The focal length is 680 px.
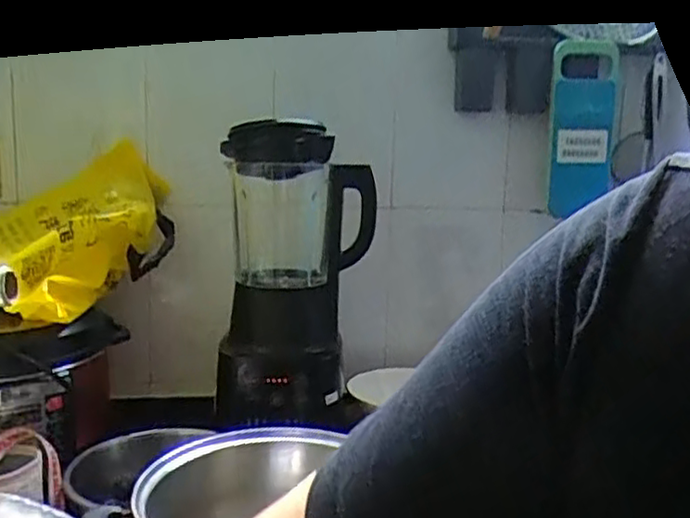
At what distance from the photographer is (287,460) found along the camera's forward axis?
2.482 ft

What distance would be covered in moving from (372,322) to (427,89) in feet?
1.302

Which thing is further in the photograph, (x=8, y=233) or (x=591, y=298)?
(x=8, y=233)

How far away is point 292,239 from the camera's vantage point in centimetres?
99.1

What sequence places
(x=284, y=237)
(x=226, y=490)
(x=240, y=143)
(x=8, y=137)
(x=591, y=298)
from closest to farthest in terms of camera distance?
1. (x=591, y=298)
2. (x=226, y=490)
3. (x=240, y=143)
4. (x=284, y=237)
5. (x=8, y=137)

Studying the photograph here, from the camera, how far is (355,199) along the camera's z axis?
0.969m

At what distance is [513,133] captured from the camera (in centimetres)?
113.0

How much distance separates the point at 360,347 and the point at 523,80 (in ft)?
1.648

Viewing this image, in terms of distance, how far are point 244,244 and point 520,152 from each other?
501 millimetres

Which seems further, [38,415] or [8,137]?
[8,137]

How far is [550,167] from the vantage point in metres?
1.112

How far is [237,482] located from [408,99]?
639mm

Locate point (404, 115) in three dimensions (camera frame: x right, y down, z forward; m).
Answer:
(0.094, -0.225, 1.063)

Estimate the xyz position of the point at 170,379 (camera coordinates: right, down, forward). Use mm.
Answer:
(-281, 193, 1085)

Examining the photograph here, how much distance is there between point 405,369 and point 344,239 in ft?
0.985

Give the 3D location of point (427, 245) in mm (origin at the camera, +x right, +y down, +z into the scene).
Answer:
(141, -23, 1164)

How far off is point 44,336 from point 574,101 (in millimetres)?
846

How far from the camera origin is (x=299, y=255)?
1.010 meters

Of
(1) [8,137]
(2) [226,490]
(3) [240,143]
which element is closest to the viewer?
(2) [226,490]

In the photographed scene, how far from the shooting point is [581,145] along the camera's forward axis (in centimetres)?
109.7

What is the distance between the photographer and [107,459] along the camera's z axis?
2.816 feet

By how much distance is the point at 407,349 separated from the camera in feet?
3.808

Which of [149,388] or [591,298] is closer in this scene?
[591,298]
